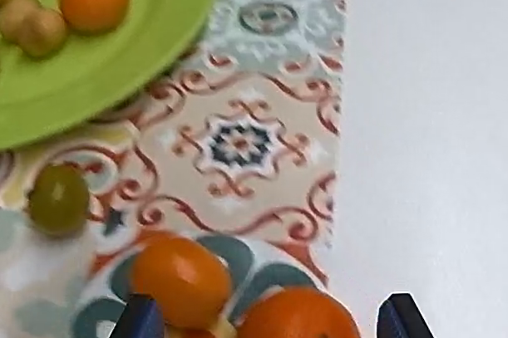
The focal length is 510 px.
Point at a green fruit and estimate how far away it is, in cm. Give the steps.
Location: (56, 203)
Opposite edges: (58, 164), (58, 237)
Size in pixels = 237 − 164 = 73 px
Physical size ≈ 2.8 cm
Distance from the camera = focal length × physical size / size in pixels = 510 × 2.8 / 73 = 19.6 cm
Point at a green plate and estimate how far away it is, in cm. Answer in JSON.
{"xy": [38, 99], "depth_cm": 23.7}
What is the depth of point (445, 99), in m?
0.239
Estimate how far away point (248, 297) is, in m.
0.184
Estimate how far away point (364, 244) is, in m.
0.195
